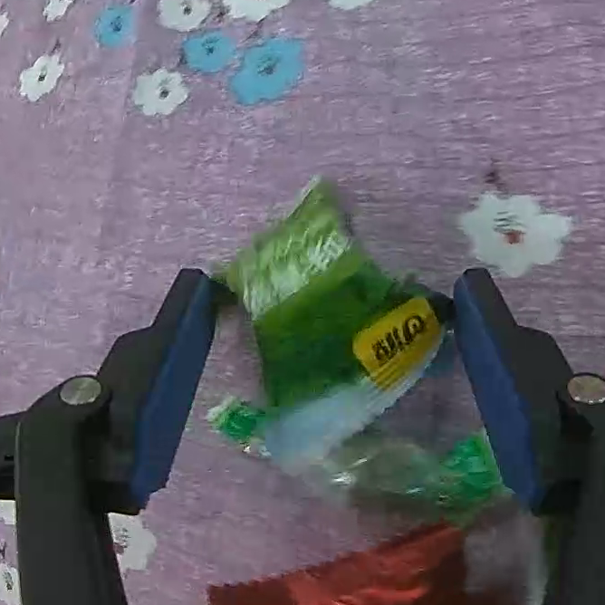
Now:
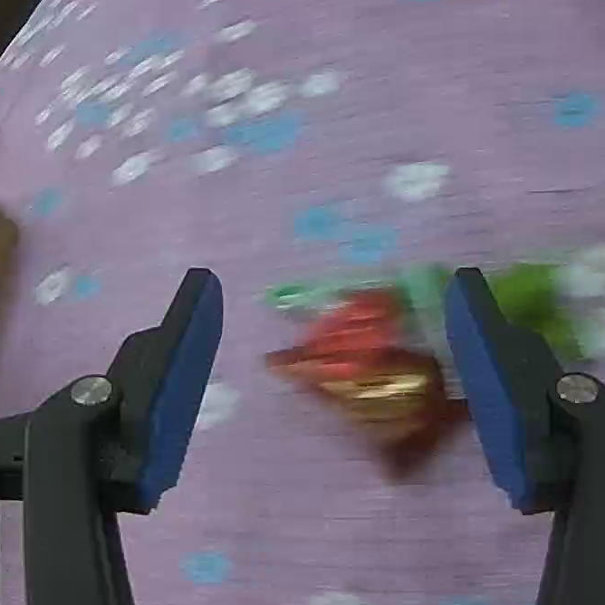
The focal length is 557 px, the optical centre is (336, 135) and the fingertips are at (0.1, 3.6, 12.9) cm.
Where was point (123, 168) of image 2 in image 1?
[31, 73]
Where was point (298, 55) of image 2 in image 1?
out of view
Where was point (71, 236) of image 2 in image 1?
out of view
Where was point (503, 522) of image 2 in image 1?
out of view
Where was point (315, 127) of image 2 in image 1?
[333, 73]
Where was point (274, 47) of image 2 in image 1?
out of view
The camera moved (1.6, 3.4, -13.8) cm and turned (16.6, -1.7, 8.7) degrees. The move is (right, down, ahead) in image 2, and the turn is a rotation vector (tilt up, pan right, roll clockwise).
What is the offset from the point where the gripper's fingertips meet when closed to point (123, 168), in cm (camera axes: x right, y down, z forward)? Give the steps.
Same point in image 1: (31, 73)
Lens distortion: noticeable, but triangulation still works here
Corrected for the turn = (31, 73) rotated by (-16.6, 1.7, -8.7) degrees = (52, 281)
Disparity in y = 281 − 168 = 113 px
Pixels from centre = 281 − 135 = 146 px
Depth = (focal length × move down − pixels from centre × move ahead) / disparity = (557 × 3.4 − 146 × (-13.8)) / 113 = (1893.8 − (-2014.8)) / 113 = 3908.6 / 113 = 34.6 cm
Right of the camera ≈ -13.9 cm
Down from the camera ≈ 2.2 cm
Offset = (right, down, depth) − fingertips = (-13.9, 2.2, 34.6) − (0.1, 3.6, 12.9) = (-14.0, -1.4, 21.7) cm
Would closing now pinch that exact spot? no
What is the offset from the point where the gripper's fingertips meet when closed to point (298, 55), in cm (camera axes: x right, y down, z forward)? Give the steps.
Same point in image 1: out of view, so can't triangulate
Estimated depth ≈ 35.6 cm
Right of the camera = (x − centre x) × depth / focal length = (298 − 336) × 35.6 / 557 = -2.4 cm
Down from the camera = (y − centre y) × depth / focal length = (55 − 135) × 35.6 / 557 = -5.1 cm
Offset = (right, down, depth) − fingertips = (-2.4, -5.1, 35.6) − (0.1, 3.6, 12.9) = (-2.5, -8.7, 22.7) cm
Would closing now pinch that exact spot? no
